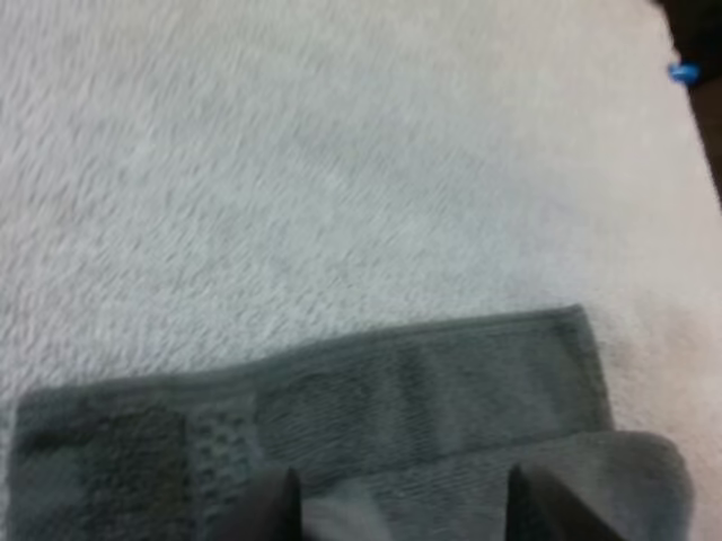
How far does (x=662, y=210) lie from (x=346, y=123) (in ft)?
0.995

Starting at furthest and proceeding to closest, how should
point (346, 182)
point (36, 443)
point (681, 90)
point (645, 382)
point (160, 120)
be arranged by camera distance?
point (681, 90)
point (645, 382)
point (346, 182)
point (160, 120)
point (36, 443)

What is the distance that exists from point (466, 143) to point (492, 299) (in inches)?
3.04

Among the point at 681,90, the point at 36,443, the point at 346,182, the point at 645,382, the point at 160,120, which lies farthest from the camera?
the point at 681,90

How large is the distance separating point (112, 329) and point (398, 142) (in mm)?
153

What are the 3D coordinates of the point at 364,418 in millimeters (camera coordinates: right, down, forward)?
(-4, 46, 232)

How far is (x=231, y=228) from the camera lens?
218 mm

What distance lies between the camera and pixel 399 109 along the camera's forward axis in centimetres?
29.8

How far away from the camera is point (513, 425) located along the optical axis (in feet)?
0.929

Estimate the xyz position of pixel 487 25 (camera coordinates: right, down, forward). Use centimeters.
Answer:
(6.1, -14.0, 37.5)

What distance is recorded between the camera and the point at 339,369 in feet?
0.760

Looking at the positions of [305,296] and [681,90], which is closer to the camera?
[305,296]

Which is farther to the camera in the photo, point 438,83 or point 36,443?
point 438,83

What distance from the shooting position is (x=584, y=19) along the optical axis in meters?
0.478

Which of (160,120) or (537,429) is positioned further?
(537,429)

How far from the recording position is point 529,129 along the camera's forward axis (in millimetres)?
379

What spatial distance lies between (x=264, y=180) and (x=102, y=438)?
0.329 feet

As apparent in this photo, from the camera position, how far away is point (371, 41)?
296mm

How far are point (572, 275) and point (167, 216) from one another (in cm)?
23.4

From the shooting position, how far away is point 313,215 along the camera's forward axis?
0.245m

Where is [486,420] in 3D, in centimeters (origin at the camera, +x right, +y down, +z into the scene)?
(4.4, 5.5, 27.3)

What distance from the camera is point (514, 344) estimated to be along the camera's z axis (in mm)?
305

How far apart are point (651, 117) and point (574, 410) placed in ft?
0.974
